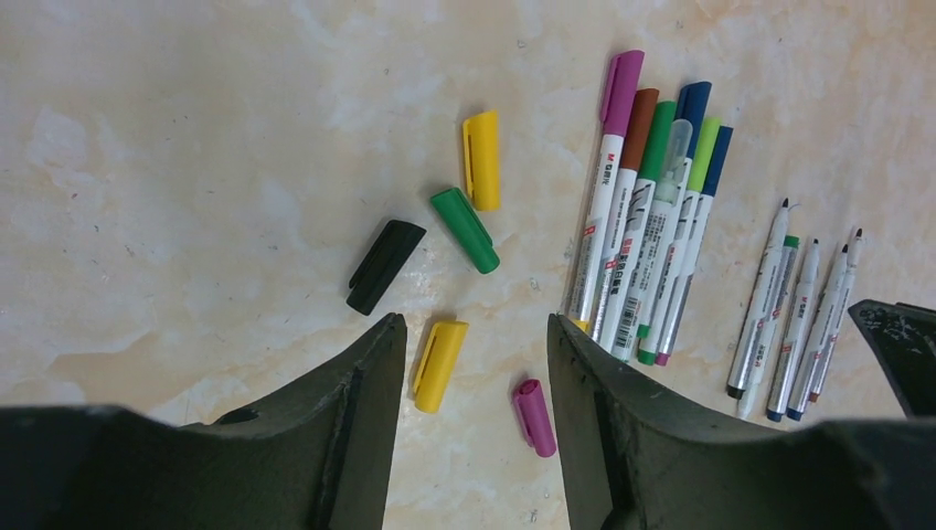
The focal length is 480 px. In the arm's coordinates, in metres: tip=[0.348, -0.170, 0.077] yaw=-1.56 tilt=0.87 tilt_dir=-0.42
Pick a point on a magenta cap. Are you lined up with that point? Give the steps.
Magenta cap: pixel (528, 394)
Spot straight below the gripper: (410, 296)
Error right in the picture ≈ 0.056 m
Error up in the picture ≈ -0.051 m
Picture right, in the arm's axes = (cos(yaw), sin(yaw)) = (cos(-1.56), sin(-1.56)) = (0.011, -1.000)
Picture up, in the arm's axes = (-sin(yaw), cos(yaw)) = (1.000, 0.011)
Move = error right · picture right + error up · picture up = 0.056 · (0.011, -1.000) + (-0.051) · (1.000, 0.011) = (-0.050, -0.057) m
Goal = tip + move = (0.348, -0.170) + (-0.050, -0.057) = (0.298, -0.227) m
Length of the move = √((-0.050)² + (-0.057)²) = 0.076 m
Lined up (within 0.02 m)? 0.076 ≥ 0.02, so no
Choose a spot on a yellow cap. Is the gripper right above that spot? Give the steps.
Yellow cap: pixel (446, 336)
Spot straight below the gripper: (410, 296)
Error right in the picture ≈ 0.013 m
Error up in the picture ≈ -0.017 m
Picture right, in the arm's axes = (cos(yaw), sin(yaw)) = (cos(-1.56), sin(-1.56)) = (0.011, -1.000)
Picture up, in the arm's axes = (-sin(yaw), cos(yaw)) = (1.000, 0.011)
Move = error right · picture right + error up · picture up = 0.013 · (0.011, -1.000) + (-0.017) · (1.000, 0.011) = (-0.017, -0.013) m
Goal = tip + move = (0.348, -0.170) + (-0.017, -0.013) = (0.331, -0.183) m
Length of the move = √((-0.017)² + (-0.013)²) = 0.021 m
Lined up (within 0.02 m)? 0.021 ≥ 0.02, so no
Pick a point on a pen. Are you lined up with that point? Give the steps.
Pen: pixel (768, 273)
Spot straight below the gripper: (410, 296)
Error right in the picture ≈ 0.249 m
Error up in the picture ≈ -0.002 m
Picture right, in the arm's axes = (cos(yaw), sin(yaw)) = (cos(-1.56), sin(-1.56)) = (0.011, -1.000)
Picture up, in the arm's axes = (-sin(yaw), cos(yaw)) = (1.000, 0.011)
Move = error right · picture right + error up · picture up = 0.249 · (0.011, -1.000) + (-0.002) · (1.000, 0.011) = (0.001, -0.249) m
Goal = tip + move = (0.348, -0.170) + (0.001, -0.249) = (0.349, -0.419) m
Length of the move = √(0.001² + (-0.249)²) = 0.249 m
Lined up (within 0.02 m)? 0.249 ≥ 0.02, so no
